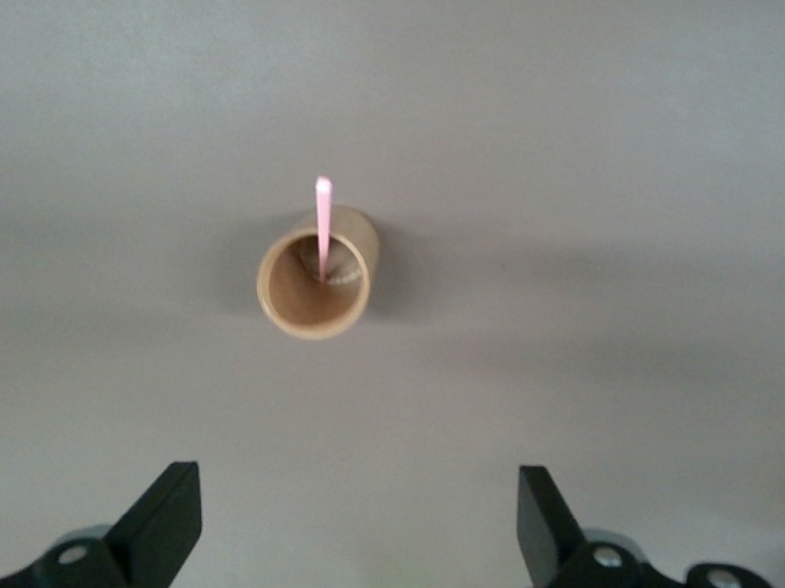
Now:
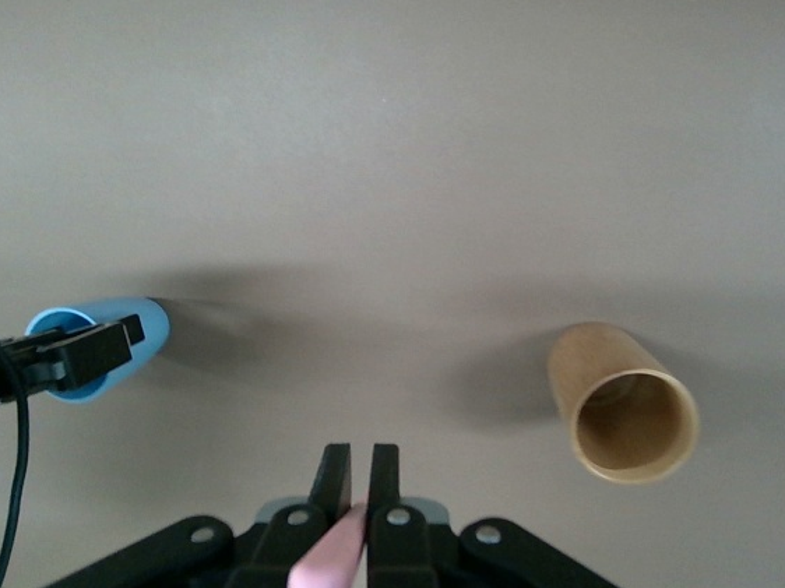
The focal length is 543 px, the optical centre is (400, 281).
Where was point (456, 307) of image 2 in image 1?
[202, 188]
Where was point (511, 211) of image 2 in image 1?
[248, 92]
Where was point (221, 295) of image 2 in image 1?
out of view
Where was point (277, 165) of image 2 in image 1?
[7, 34]
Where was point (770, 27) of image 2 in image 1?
out of view
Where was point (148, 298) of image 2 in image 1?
out of view
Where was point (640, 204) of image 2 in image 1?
[368, 88]
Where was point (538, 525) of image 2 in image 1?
[296, 398]
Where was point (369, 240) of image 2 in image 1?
[112, 118]
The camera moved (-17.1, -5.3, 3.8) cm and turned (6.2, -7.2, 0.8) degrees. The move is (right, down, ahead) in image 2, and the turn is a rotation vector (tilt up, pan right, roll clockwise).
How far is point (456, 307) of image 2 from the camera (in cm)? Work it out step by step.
In image 1: (202, 188)
Lens distortion: small
Without the rotation = (202, 188) rotated by (-6.2, 7.2, -0.8) degrees = (277, 252)
Shift in x = 277 − 456 = -179 px
Pixels from centre = 277 − 400 = -123 px
Depth = (focal length × move right − pixels from centre × move ahead) / shift = (543 × (-17.1) − (-123) × 3.8) / (-179) = (-9285.3 − (-467.4)) / (-179) = -8817.9 / (-179) = 49.3 cm
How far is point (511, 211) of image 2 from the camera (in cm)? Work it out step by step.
In image 1: (248, 92)
Lens distortion: small
Without the rotation = (248, 92) rotated by (-6.2, 7.2, -0.8) degrees = (321, 161)
Shift in x = 321 − 511 = -190 px
Pixels from centre = 321 − 400 = -79 px
Depth = (focal length × move right − pixels from centre × move ahead) / shift = (543 × (-17.1) − (-79) × 3.8) / (-190) = (-9285.3 − (-300.2)) / (-190) = -8985.1 / (-190) = 47.3 cm
